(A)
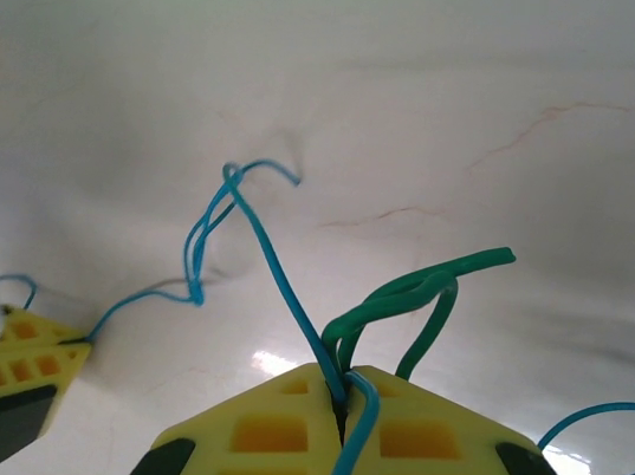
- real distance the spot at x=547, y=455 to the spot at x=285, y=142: 137 mm.
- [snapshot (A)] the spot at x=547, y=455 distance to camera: 143 mm.
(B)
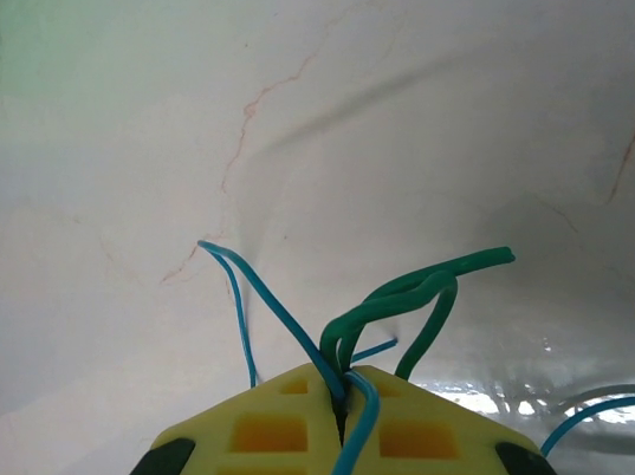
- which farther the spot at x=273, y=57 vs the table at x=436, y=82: The spot at x=273, y=57.
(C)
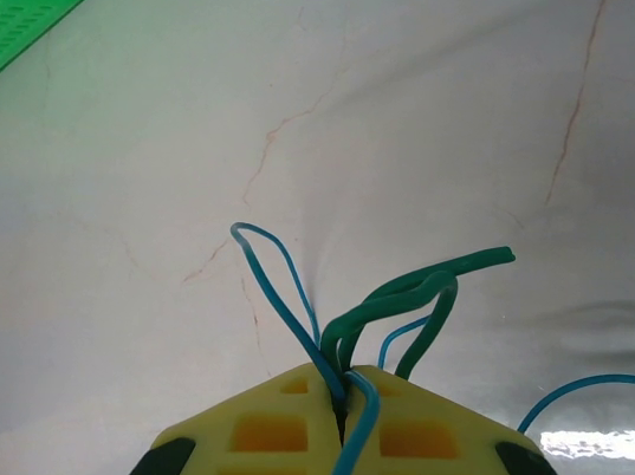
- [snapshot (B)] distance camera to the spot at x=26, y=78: 218 mm.
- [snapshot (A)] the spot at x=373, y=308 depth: 92 mm.
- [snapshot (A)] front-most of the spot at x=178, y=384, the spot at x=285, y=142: The spot at x=285, y=142.
